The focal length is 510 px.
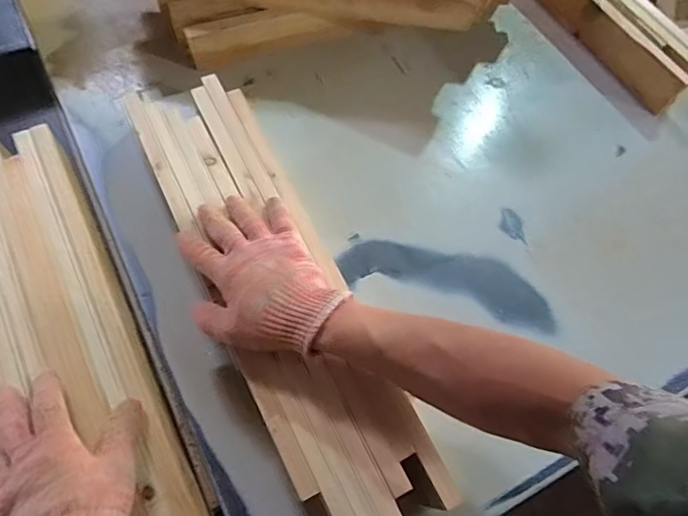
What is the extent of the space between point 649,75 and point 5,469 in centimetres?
86.6

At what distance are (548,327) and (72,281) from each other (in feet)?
1.697

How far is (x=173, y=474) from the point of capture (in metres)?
0.449

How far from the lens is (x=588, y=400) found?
0.368 m

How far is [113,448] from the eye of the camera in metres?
0.415

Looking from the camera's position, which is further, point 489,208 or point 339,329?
point 489,208

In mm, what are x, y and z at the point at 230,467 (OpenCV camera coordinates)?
(-112, 206, 496)

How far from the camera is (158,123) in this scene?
57.5 centimetres

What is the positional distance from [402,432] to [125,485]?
0.784 feet

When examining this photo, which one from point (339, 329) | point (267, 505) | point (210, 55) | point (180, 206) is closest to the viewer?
point (339, 329)

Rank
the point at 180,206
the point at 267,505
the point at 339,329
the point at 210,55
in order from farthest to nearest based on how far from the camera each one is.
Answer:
1. the point at 210,55
2. the point at 180,206
3. the point at 267,505
4. the point at 339,329

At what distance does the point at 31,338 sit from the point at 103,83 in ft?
1.166

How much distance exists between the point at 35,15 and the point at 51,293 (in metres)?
0.450

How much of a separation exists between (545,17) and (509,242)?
393 millimetres

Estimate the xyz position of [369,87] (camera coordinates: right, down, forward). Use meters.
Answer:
(0.035, -0.237, 0.708)

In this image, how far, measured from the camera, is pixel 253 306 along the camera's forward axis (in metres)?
0.453

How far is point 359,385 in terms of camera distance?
1.577ft

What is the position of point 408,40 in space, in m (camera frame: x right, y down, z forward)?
(0.093, -0.315, 0.743)

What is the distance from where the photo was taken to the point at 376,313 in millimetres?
445

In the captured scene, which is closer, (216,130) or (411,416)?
(411,416)

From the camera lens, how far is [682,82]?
0.680m

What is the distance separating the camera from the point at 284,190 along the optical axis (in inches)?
22.01
